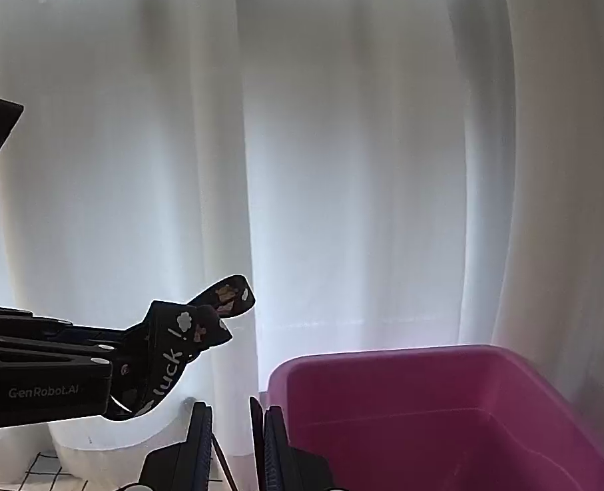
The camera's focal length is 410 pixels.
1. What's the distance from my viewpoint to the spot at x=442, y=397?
36.6 cm from the camera.
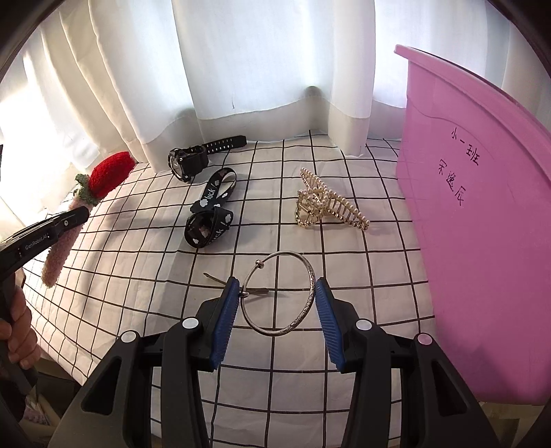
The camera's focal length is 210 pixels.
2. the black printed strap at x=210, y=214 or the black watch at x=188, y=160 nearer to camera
Should be the black printed strap.
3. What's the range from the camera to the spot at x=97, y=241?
It's about 26.4 cm away.
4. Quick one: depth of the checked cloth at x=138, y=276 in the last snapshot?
Around 21.8 cm.
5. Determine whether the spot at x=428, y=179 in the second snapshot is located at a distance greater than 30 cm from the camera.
No.
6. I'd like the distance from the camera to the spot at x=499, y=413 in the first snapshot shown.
Its depth is about 35.1 cm.
